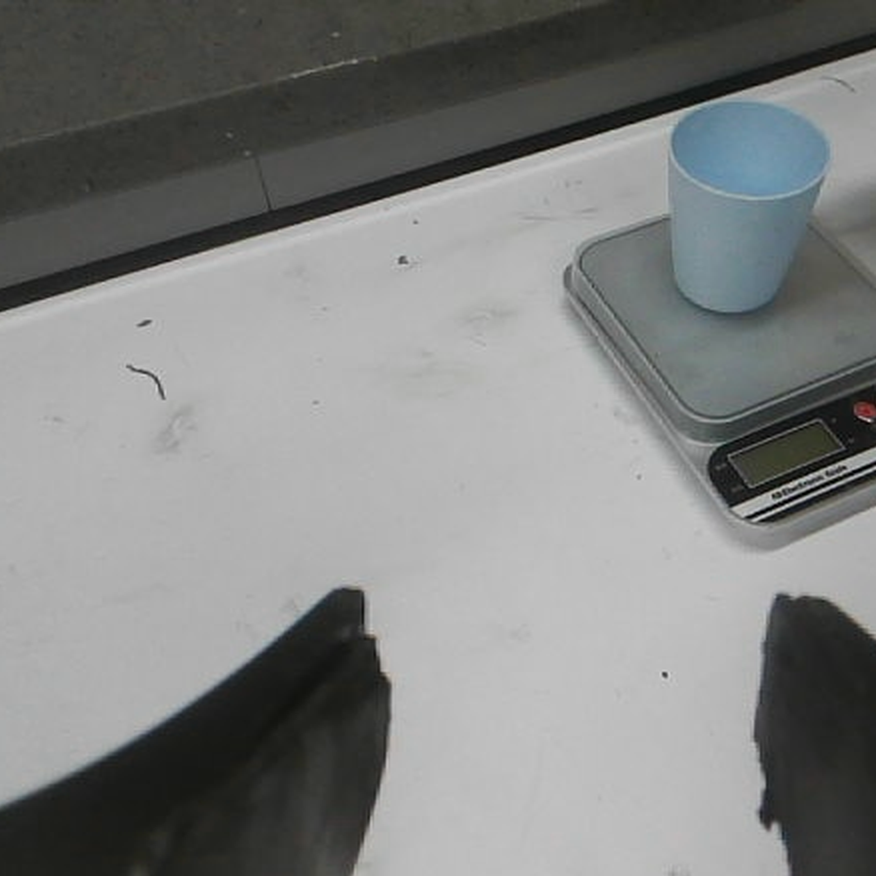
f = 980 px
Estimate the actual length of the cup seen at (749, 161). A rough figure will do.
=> 10 cm
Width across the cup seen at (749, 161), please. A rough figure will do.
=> 7 cm
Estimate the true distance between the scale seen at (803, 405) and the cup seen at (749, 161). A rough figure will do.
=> 12 cm
